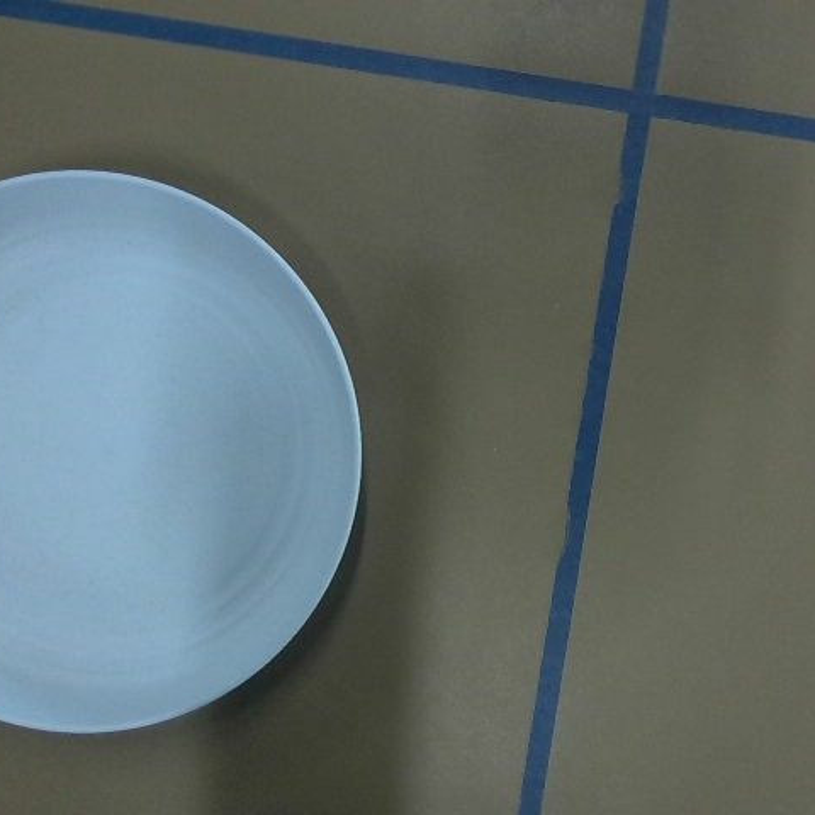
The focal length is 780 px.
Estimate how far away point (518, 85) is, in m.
0.346
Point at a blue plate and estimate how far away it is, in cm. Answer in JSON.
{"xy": [138, 449], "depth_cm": 34.2}
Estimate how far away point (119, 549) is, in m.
0.342
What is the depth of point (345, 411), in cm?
32.7
